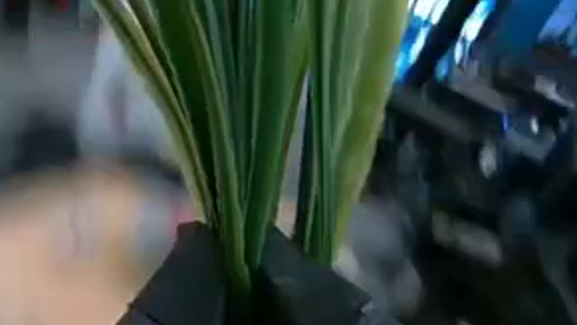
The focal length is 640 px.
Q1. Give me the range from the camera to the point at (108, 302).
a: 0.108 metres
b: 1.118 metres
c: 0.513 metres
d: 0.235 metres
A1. c

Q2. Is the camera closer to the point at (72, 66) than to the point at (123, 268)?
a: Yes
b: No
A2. b

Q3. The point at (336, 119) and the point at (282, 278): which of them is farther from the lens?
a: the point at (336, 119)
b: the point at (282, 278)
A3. a

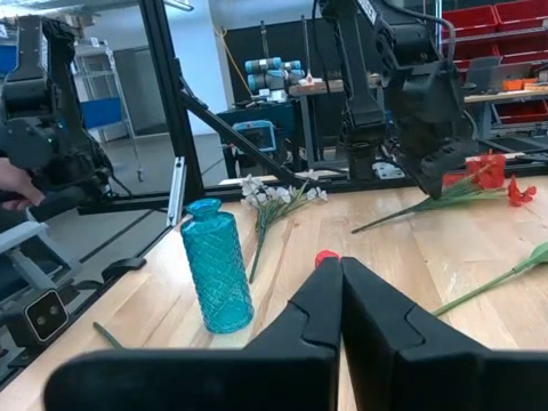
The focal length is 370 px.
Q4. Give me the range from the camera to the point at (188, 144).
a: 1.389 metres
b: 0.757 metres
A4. b

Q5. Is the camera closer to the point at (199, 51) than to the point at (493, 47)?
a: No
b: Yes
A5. a

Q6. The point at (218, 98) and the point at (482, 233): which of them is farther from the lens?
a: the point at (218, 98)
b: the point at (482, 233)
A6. a

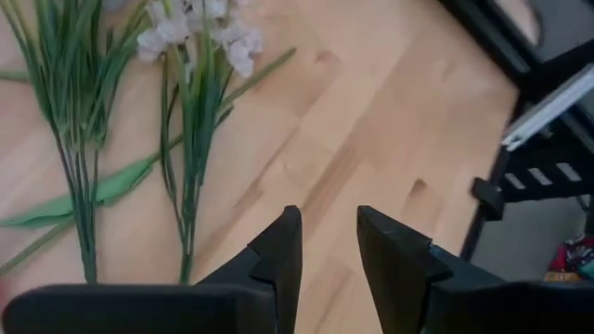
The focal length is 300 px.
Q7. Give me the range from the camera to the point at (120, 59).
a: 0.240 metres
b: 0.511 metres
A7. a

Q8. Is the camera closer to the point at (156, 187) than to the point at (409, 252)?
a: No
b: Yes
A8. a

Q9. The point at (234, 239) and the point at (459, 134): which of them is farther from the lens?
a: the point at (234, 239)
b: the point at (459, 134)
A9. b

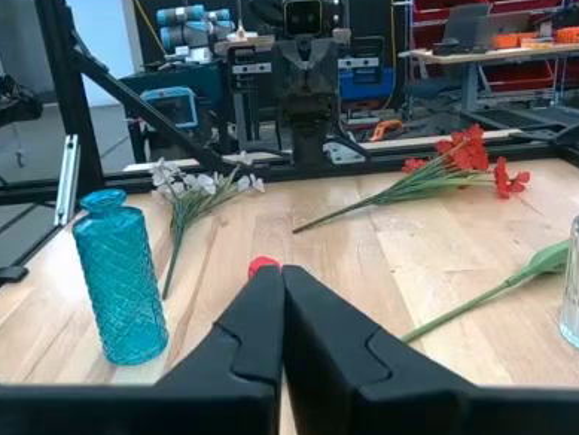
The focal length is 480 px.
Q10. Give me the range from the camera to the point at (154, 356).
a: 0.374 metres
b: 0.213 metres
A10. a

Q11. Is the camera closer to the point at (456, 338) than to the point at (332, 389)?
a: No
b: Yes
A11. a

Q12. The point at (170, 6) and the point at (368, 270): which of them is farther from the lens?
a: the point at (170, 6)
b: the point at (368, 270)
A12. a

